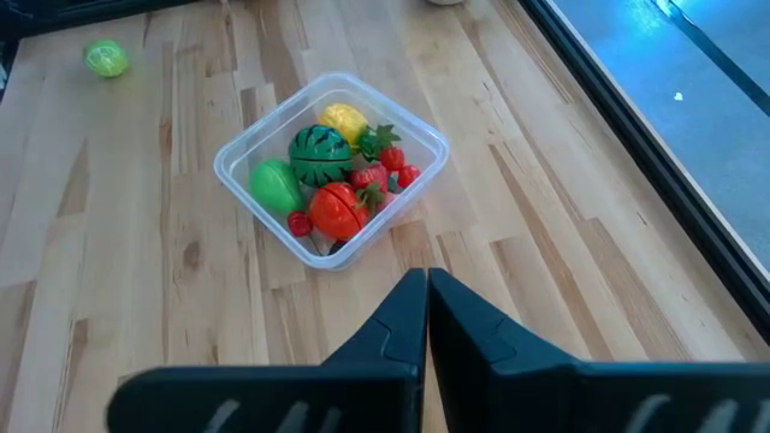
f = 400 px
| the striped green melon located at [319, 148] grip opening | 0.059m |
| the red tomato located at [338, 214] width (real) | 0.052m |
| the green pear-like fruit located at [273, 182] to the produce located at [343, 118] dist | 0.092m |
